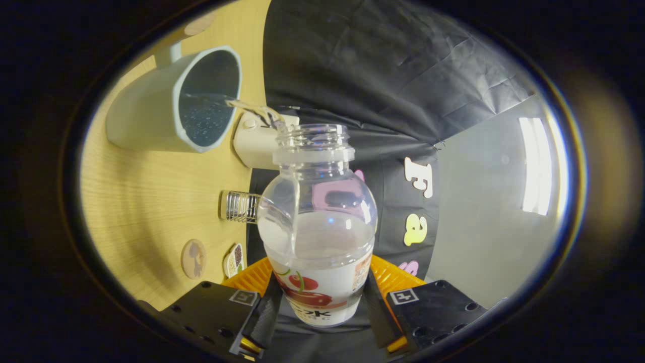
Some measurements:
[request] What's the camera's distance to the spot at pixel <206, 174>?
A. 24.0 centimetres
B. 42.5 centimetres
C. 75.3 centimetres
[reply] A
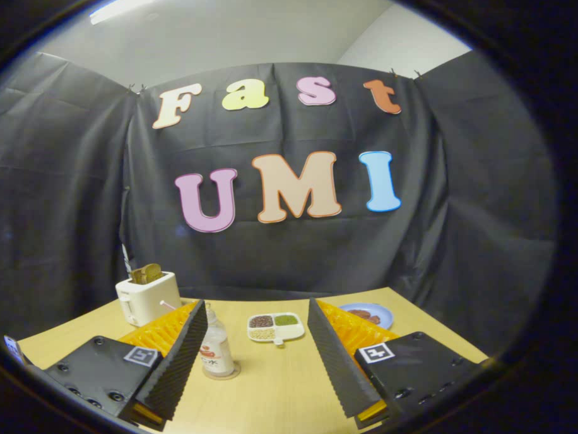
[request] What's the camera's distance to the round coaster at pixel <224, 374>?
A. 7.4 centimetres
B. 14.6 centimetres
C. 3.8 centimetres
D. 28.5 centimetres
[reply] D
